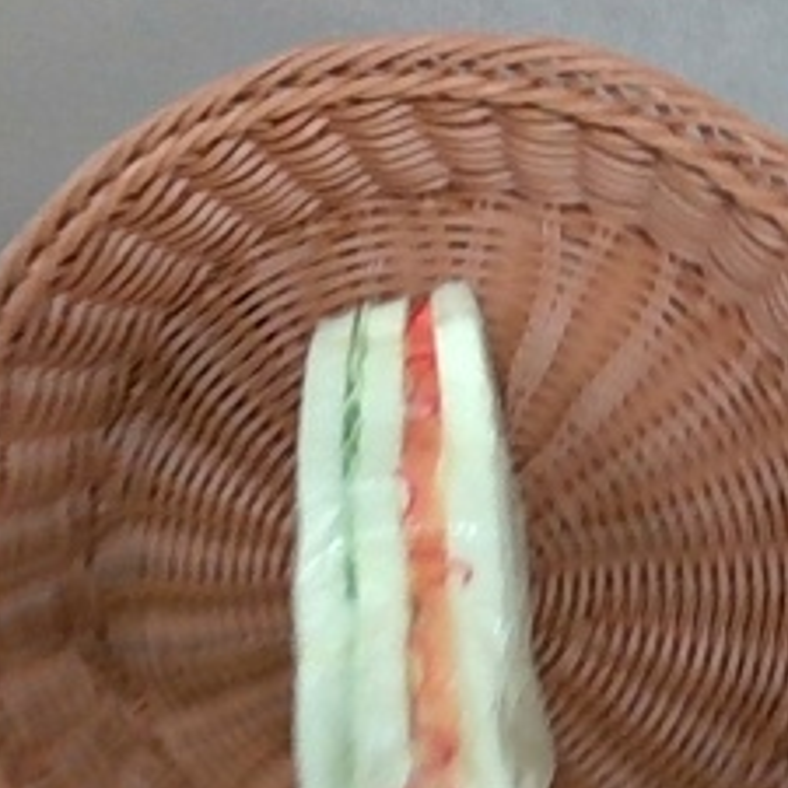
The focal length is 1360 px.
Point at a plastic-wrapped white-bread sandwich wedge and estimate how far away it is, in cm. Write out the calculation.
Pixel: (425, 747)
Edge pixels: (296, 602), (527, 588)
Size in pixels = √((527 − 296)² + (602 − 588)²) = 231 px
Real size ≈ 5.4 cm
Depth = focal length × real size ÷ size in pixels = 1360 × 5.4 ÷ 231 = 31.8 cm
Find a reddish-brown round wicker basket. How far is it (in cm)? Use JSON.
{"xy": [765, 495], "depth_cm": 38.2}
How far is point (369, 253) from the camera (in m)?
0.38
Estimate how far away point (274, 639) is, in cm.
40.4
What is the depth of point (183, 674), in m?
0.41
